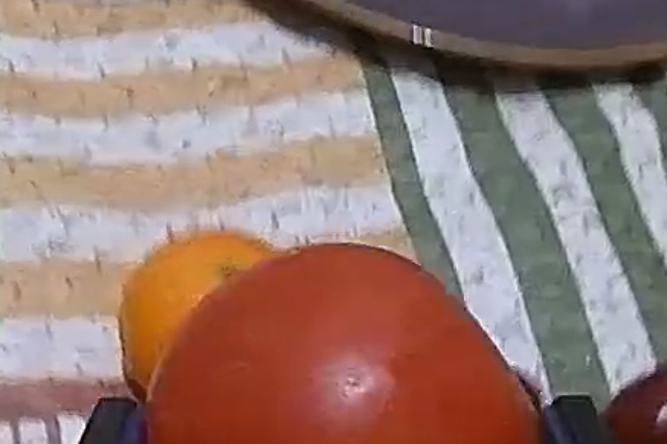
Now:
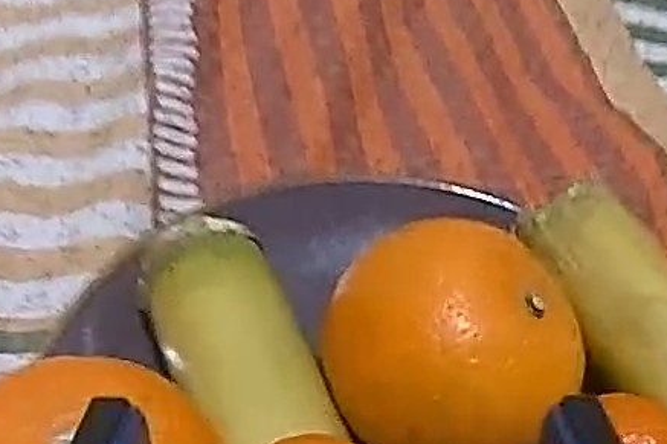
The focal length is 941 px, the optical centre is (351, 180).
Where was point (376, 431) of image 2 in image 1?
out of view
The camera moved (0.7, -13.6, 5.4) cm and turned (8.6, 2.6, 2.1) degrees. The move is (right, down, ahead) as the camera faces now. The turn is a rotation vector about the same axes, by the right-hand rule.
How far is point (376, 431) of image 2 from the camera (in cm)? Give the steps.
In image 1: out of view, so can't triangulate
Depth ≈ 21.1 cm
